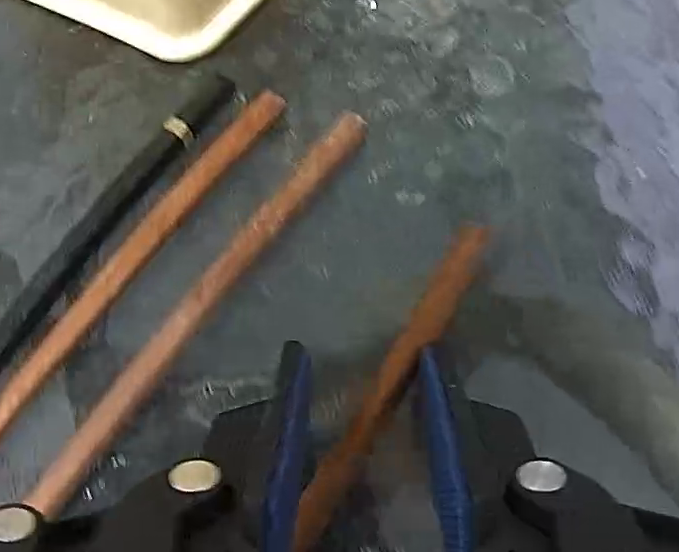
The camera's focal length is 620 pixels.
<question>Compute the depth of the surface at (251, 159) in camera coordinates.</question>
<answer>Approx. 16.1 cm.</answer>
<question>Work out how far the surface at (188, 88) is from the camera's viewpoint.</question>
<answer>Approx. 17.2 cm.</answer>
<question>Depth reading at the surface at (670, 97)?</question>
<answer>Approx. 16.7 cm.</answer>
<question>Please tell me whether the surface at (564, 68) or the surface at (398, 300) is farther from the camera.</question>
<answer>The surface at (564, 68).</answer>
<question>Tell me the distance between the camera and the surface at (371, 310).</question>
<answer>Approx. 14.4 cm.</answer>
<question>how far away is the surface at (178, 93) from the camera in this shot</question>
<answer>Approx. 17.1 cm.</answer>
